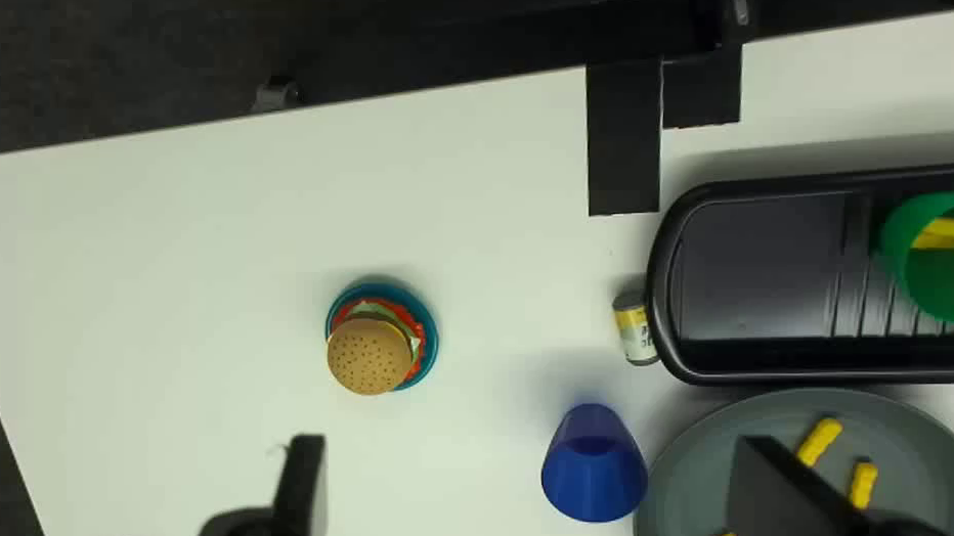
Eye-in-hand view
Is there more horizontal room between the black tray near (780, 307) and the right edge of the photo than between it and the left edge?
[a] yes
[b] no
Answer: b
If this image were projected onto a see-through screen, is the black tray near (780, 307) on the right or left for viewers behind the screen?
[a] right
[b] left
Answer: b
